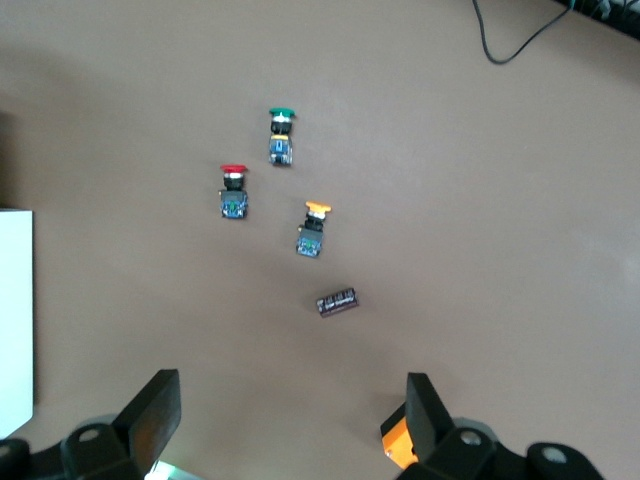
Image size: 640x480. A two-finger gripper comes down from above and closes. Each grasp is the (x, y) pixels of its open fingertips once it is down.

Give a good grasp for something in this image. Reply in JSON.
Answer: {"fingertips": [[265, 137], [297, 137]]}

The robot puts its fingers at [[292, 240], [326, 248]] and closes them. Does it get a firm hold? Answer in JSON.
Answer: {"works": true}

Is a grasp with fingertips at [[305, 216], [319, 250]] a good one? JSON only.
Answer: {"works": false, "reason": "too_narrow"}

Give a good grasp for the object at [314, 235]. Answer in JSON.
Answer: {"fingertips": [[294, 224], [329, 232]]}

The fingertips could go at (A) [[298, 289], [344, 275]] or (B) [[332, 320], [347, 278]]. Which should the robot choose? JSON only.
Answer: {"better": "B", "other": "misses"}

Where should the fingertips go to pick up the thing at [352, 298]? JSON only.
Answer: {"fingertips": [[332, 287], [342, 315]]}

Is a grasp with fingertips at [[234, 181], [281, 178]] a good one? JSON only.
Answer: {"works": false, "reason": "finger_hits_object"}

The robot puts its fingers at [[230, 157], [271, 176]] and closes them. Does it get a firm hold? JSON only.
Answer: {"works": false, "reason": "slips"}

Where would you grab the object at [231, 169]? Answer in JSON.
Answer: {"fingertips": [[216, 191], [254, 190]]}

